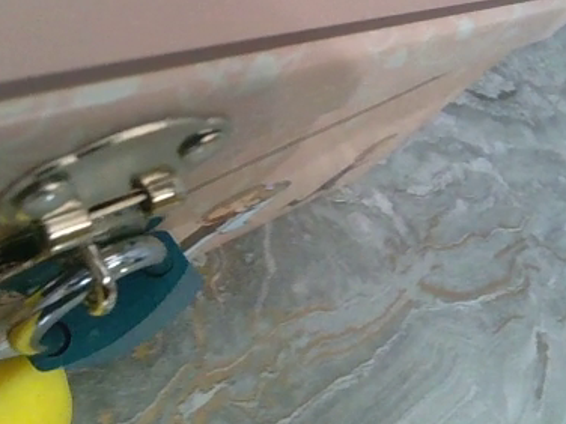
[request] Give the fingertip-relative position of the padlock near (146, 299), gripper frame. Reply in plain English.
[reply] Shift 23 millimeters left, 21 millimeters up and 5 millimeters back.
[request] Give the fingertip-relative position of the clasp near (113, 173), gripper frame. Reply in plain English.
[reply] Shift 22 millimeters left, 44 millimeters up and 14 millimeters back.
